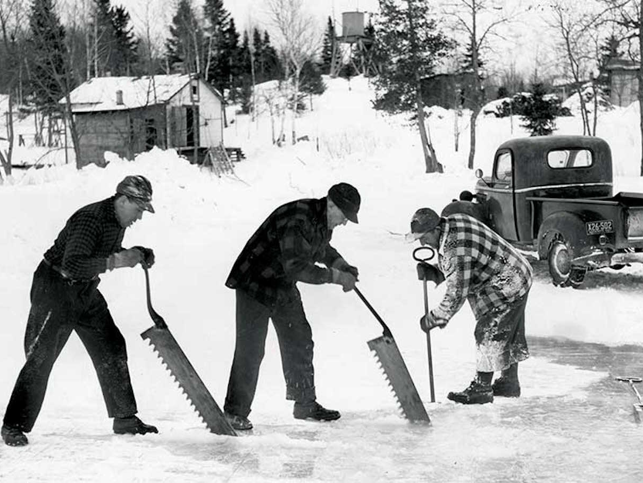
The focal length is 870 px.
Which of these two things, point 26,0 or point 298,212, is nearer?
point 298,212

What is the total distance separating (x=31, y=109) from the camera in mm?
34067

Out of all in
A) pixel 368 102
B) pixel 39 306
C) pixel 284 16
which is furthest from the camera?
pixel 368 102

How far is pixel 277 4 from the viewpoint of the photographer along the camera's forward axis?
2191 cm

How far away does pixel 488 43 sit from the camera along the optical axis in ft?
88.9

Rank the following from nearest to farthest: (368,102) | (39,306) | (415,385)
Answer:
(39,306) → (415,385) → (368,102)

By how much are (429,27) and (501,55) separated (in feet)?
14.6

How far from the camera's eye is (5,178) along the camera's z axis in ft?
64.3

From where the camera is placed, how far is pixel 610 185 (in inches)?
421

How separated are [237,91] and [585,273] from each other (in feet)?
104

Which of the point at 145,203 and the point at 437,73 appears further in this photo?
the point at 437,73

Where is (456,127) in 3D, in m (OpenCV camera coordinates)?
(4.33, -3.67, 27.79)

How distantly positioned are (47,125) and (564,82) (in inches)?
901

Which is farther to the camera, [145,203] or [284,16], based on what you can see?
[284,16]

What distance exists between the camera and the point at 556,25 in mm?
20593

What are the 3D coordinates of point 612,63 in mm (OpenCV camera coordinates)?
(8336, -5096, 24749)

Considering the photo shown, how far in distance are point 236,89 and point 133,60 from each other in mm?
9344

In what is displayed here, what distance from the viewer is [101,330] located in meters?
4.48

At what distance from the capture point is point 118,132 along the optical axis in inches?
1143

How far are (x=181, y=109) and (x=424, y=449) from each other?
2811 cm

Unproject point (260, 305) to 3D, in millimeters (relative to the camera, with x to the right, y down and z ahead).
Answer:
(-328, 343, 4658)

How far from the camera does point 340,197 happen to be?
4.55 m

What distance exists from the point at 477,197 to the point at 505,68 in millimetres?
20709
